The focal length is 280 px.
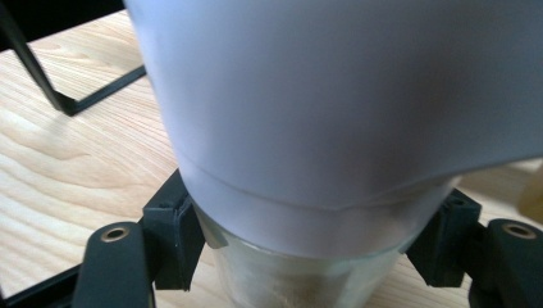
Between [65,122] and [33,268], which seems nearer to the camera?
[33,268]

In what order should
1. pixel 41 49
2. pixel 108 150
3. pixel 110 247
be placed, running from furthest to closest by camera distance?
pixel 41 49, pixel 108 150, pixel 110 247

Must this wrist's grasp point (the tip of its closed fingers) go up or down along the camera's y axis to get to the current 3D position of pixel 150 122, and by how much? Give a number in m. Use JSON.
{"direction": "up", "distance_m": 0.033}

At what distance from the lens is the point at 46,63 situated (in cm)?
28.2

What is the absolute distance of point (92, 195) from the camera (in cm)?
16.5

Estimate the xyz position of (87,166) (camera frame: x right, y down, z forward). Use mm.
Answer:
(-120, 7, 182)

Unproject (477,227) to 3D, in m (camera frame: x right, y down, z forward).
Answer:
(0.053, 0.019, 0.071)

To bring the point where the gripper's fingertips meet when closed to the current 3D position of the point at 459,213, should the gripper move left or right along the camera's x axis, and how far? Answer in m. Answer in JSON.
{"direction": "right", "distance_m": 0.039}

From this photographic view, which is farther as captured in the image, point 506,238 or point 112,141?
point 112,141

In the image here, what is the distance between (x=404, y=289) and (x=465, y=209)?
0.249ft

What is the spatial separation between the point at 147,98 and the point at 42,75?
0.232 feet

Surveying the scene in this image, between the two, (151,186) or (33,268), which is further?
(151,186)

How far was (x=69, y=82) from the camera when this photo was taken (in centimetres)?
25.6

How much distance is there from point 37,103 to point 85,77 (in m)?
0.05

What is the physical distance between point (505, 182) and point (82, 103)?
0.989 feet

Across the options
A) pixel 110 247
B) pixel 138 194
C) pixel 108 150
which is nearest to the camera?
pixel 110 247

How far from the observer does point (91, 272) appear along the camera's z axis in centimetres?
5.4

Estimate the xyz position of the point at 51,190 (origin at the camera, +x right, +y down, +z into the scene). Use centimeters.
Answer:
(-13.3, 2.1, 16.8)

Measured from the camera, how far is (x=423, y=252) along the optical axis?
7.9cm

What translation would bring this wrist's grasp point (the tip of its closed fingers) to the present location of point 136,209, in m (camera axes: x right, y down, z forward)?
(-0.086, 0.023, 0.046)

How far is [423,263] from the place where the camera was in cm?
7.9

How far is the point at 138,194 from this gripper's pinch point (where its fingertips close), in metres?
0.10

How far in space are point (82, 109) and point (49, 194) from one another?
0.09m

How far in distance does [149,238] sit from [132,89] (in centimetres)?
21.5

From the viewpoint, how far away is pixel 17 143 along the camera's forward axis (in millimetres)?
197

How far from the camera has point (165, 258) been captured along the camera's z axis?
72 millimetres

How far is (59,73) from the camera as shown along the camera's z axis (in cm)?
26.7
